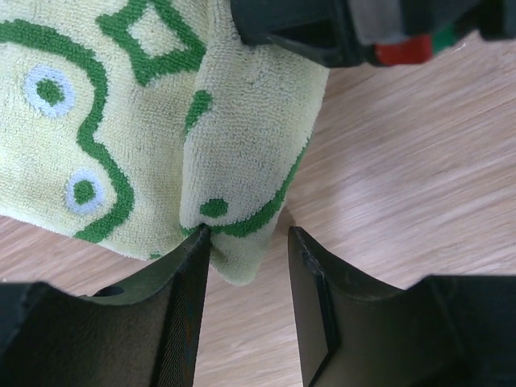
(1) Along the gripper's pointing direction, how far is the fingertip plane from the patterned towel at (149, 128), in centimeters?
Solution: 2.3 cm more.
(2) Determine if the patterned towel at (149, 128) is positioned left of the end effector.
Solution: yes
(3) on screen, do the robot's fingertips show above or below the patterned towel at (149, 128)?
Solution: The robot's fingertips appear below the patterned towel at (149, 128) in the frame.
